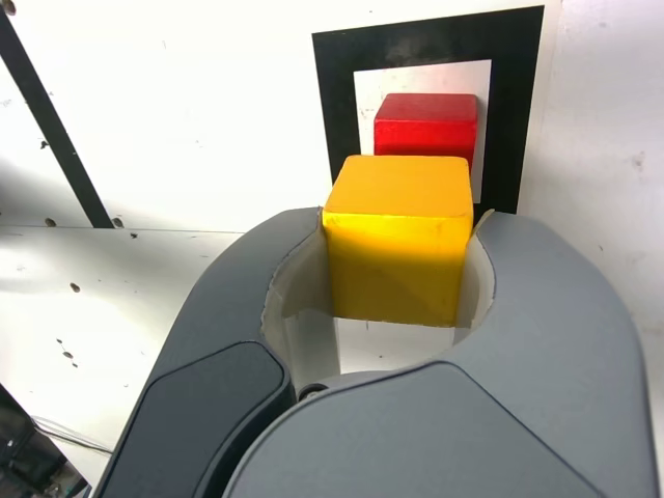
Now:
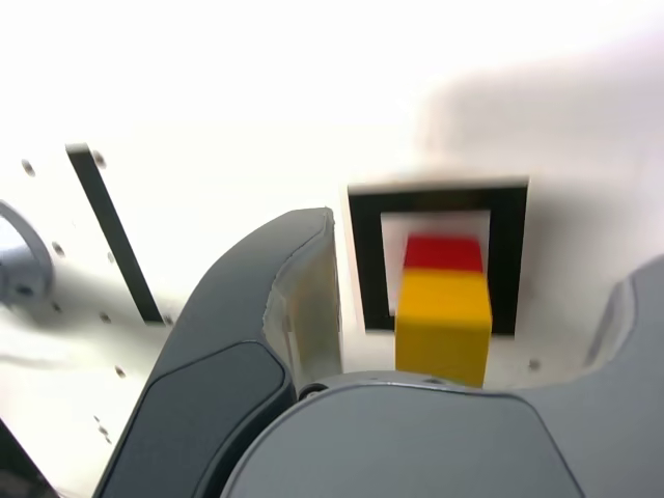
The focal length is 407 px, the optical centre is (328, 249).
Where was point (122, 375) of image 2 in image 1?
[78, 289]
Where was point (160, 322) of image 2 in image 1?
[110, 226]
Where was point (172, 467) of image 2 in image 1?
on the gripper
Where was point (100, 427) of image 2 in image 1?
[64, 352]
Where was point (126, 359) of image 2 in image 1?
[80, 273]
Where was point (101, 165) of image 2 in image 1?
[10, 12]
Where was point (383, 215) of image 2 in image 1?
[356, 67]
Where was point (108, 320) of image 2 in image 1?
[54, 224]
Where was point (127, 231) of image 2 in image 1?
[58, 110]
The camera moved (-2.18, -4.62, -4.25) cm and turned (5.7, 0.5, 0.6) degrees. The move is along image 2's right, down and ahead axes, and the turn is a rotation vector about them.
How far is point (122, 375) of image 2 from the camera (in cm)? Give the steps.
Same point in image 1: (78, 289)
Lens distortion: small
Without the rotation = (78, 289) rotated by (-5.7, -0.5, -0.6) degrees = (70, 333)
Disparity in x = 70 - 122 = -52 px
Pixels from centre = 70 - 328 = -258 px
Depth = (focal length * move right - pixels from centre * move ahead) / disparity = (407 * (-2.18) - (-258) * (-4.25)) / (-52) = (-887.26 - 1096.5) / (-52) = -1983.76 / (-52) = 38.1 cm
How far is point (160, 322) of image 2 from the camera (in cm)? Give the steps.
Same point in image 1: (110, 226)
Lens distortion: small
Without the rotation = (110, 226) rotated by (-5.7, -0.5, -0.6) degrees = (105, 269)
Disparity in x = 105 - 160 = -55 px
Pixels from centre = 105 - 328 = -223 px
Depth = (focal length * move right - pixels from centre * move ahead) / disparity = (407 * (-2.18) - (-223) * (-4.25)) / (-55) = (-887.26 - 947.75) / (-55) = -1835.01 / (-55) = 33.4 cm
